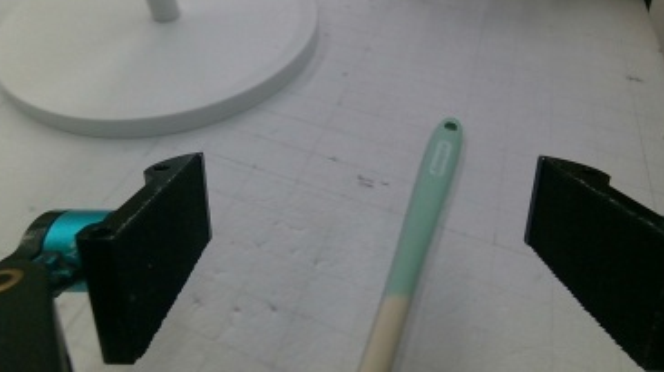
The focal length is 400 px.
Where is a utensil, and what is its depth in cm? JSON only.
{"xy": [416, 231], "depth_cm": 17.4}
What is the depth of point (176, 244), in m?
0.083
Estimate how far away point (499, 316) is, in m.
0.153
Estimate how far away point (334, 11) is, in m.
0.301
